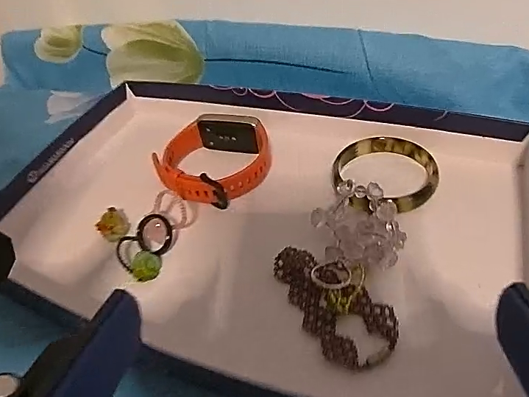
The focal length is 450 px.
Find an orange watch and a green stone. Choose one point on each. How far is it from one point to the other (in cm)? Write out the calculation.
Orange watch: at (217, 132), depth ≈ 28.2 cm
Green stone: at (143, 265), depth ≈ 20.8 cm
Gap in the image plane ≈ 7.4 cm
Depth gap = 28.2 - 20.8 = 7.4 cm
Straight-line distance = √(gap in the image plane² + depth gap²) = √(7.4² + 7.4²) = 10.5 cm
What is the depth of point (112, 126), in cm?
31.4
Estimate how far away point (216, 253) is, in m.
0.224
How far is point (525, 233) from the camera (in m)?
0.217
